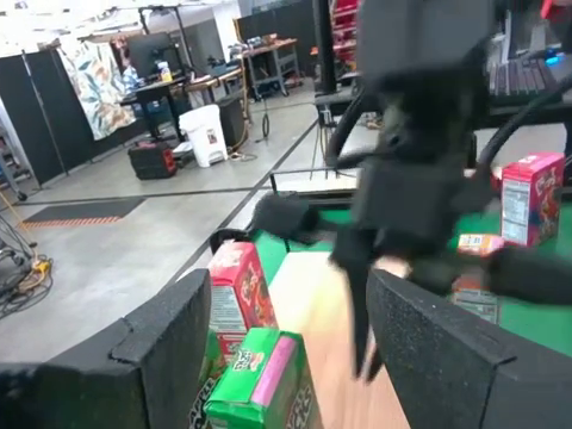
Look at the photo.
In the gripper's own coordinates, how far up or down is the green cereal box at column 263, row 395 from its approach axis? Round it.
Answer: down 5 in
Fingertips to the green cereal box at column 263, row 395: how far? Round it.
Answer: about 6 in
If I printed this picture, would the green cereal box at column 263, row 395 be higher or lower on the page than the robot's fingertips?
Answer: lower
